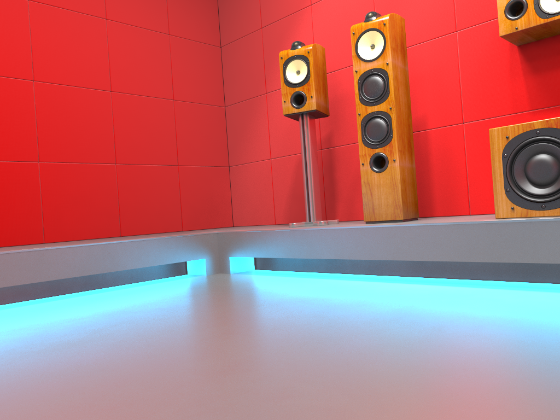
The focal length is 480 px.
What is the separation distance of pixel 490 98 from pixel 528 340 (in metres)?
1.74

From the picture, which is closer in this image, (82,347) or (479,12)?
(82,347)

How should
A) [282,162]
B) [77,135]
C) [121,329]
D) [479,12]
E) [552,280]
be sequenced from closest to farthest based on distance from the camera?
[121,329], [552,280], [479,12], [77,135], [282,162]

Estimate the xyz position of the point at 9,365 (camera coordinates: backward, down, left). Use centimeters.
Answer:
(-121, 39, 68)

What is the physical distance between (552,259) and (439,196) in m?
1.14

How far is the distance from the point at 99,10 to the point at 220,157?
1.37 m

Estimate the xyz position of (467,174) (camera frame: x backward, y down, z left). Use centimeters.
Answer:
(-263, -19, -101)

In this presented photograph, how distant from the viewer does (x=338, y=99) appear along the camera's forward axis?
126 inches

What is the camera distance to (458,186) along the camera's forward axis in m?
2.66

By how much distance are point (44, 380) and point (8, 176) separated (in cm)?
216

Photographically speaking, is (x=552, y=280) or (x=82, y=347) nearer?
(x=82, y=347)

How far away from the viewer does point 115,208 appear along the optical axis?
330 centimetres

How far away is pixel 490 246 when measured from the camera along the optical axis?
69.7 inches

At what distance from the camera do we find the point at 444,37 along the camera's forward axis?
2677mm

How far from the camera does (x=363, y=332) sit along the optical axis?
1288 mm

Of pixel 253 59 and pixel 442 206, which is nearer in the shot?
pixel 442 206

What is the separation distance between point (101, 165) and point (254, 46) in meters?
1.48

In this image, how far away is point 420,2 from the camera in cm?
277

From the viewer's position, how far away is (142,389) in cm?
97

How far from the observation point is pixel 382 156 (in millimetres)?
2358

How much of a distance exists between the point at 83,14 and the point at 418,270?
2694mm

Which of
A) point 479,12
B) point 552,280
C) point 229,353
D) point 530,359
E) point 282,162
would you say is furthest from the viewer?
point 282,162

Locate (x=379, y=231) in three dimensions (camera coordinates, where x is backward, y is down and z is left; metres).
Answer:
(-2.10, 0.09, -0.43)
